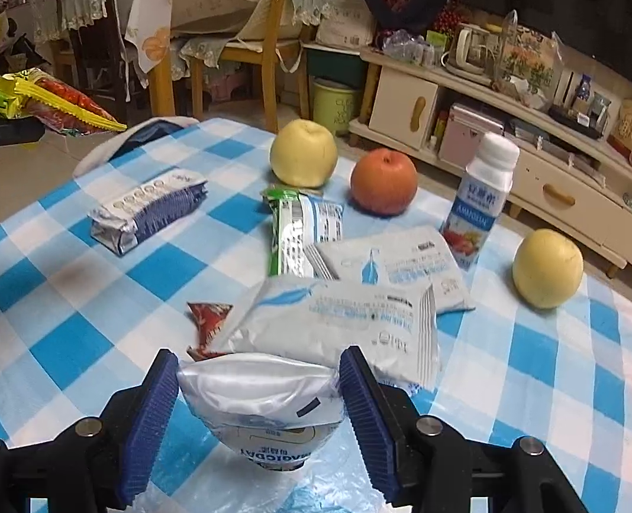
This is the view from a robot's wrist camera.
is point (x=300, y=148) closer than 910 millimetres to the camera Yes
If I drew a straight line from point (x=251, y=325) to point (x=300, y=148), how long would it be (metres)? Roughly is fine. 0.23 metres
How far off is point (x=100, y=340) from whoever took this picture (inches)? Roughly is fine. 9 inches
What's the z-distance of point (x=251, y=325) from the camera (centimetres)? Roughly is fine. 22 centimetres
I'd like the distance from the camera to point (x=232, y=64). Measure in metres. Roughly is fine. 1.67 metres
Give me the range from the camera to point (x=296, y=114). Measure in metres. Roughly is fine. 1.75 metres
